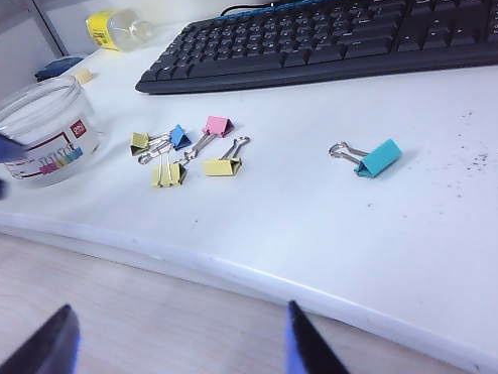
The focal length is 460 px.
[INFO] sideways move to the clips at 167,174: Left 4.3 cm.
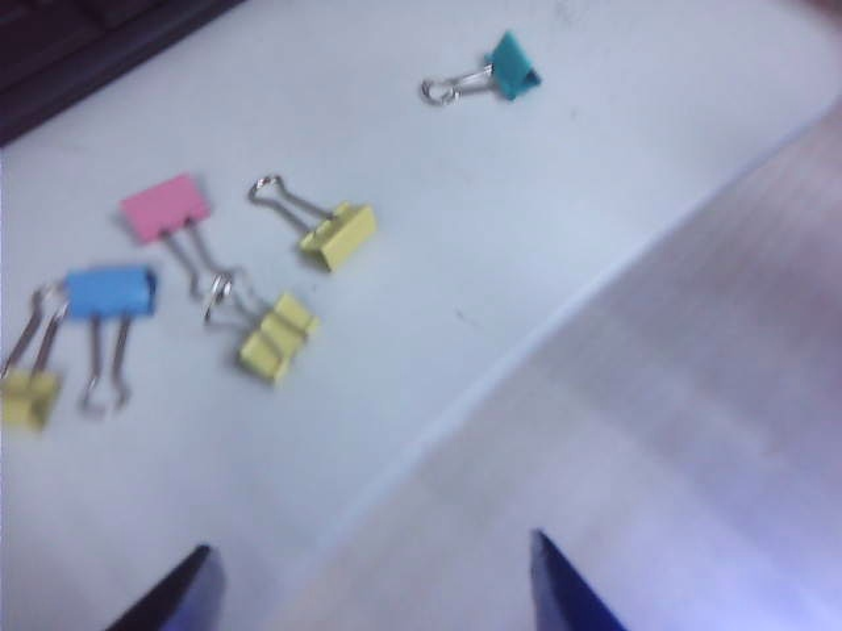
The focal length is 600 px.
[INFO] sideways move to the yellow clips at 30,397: Left 11.3 cm.
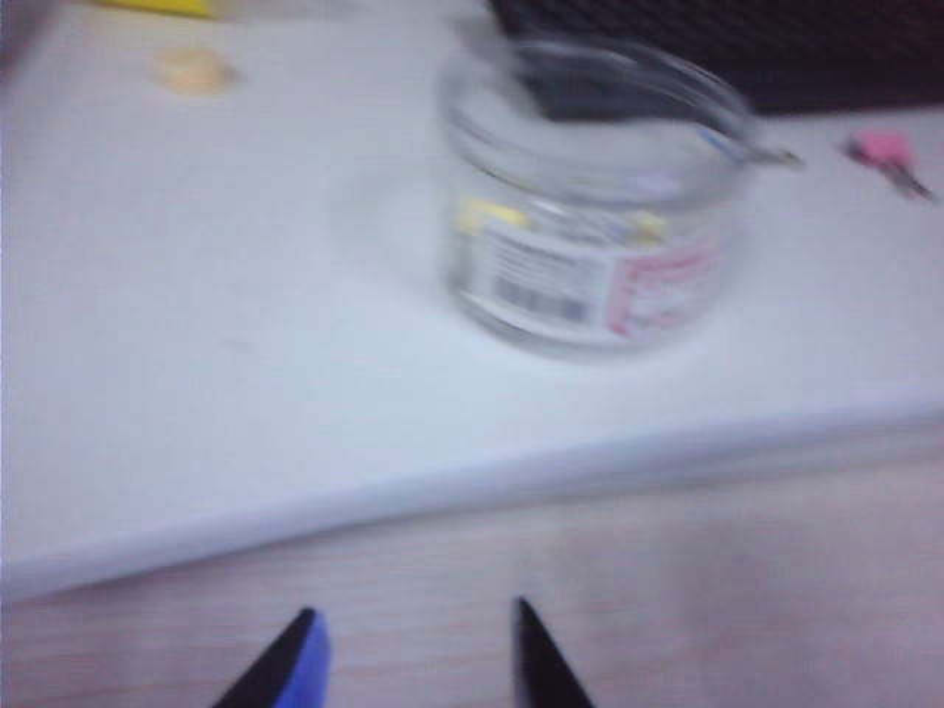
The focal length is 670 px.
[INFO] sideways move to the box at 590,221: Right 3.8 cm.
